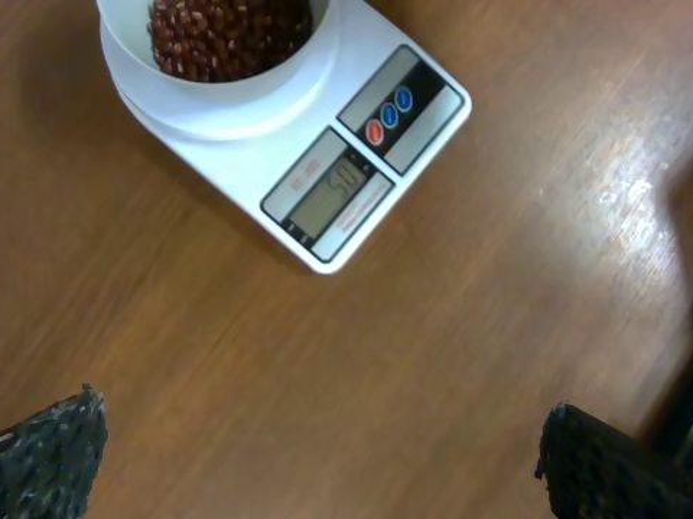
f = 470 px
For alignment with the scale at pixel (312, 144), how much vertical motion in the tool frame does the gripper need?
up 9 mm

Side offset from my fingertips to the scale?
left 11 mm

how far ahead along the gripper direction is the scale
about 220 mm

